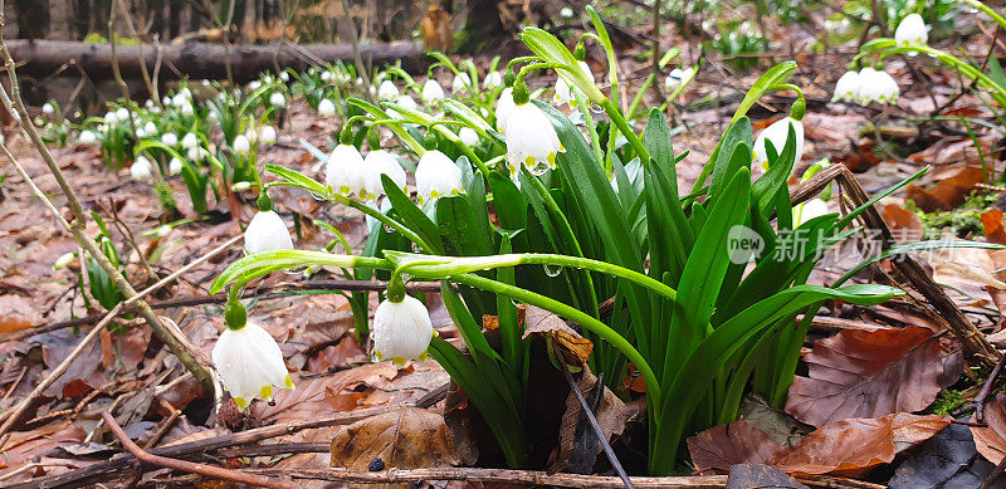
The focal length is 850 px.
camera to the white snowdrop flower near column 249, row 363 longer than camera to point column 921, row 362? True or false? false
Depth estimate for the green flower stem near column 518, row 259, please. 24 centimeters
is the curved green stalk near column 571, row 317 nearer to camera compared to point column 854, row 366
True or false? true
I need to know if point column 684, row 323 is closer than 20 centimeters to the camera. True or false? false
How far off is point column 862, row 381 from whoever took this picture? 34 centimeters
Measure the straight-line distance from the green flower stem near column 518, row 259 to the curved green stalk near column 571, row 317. 3 centimeters
